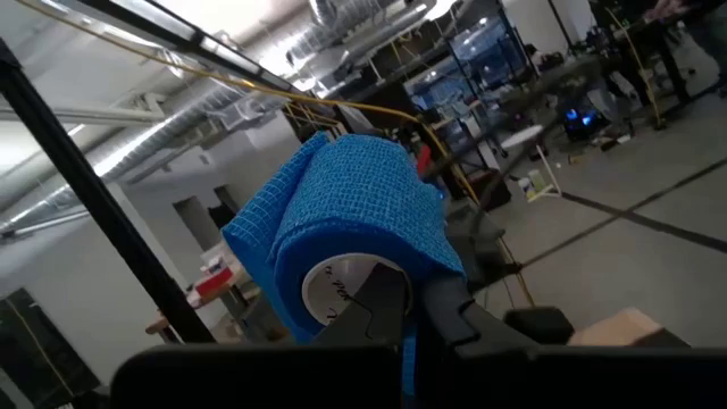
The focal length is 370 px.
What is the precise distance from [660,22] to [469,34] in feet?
7.745

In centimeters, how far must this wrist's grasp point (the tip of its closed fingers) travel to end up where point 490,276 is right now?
15.5

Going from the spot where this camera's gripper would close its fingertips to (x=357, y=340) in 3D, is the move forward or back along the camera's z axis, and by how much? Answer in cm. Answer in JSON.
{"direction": "back", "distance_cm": 5.0}

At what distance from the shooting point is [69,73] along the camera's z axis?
308.1 cm

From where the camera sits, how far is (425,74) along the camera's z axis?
5.445 m

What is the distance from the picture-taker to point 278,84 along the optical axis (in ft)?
12.141

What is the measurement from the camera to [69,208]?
4551mm

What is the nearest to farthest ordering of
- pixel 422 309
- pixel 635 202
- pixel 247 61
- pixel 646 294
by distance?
pixel 422 309
pixel 646 294
pixel 635 202
pixel 247 61

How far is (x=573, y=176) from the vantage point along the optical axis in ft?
12.207

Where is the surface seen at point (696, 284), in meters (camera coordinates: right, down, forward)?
(1.604, 0.379, 1.766)

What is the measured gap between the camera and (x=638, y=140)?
3.639m

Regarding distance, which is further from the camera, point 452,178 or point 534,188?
point 534,188

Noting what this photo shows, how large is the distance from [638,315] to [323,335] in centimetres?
94.8

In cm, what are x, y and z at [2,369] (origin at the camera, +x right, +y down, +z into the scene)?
(-452.5, 202.9, 454.4)

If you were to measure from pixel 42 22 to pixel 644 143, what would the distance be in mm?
5040

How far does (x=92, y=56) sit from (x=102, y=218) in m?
3.378

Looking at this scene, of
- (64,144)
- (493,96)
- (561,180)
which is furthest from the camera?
(493,96)

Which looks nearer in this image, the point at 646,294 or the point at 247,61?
the point at 646,294

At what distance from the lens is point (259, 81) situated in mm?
3433

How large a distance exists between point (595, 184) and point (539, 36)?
2682mm

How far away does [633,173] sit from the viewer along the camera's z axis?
10.178 feet

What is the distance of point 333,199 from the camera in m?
0.100

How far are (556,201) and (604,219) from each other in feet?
2.421

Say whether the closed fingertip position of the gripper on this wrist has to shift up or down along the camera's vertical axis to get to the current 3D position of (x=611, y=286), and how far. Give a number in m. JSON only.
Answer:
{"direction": "down", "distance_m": 0.438}

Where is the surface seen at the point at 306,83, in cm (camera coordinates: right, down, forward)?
(-90.8, -184.8, 551.8)

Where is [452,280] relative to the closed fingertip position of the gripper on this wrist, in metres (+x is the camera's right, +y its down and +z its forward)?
(0.009, -0.002, -0.024)

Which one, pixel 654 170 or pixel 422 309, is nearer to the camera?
pixel 422 309
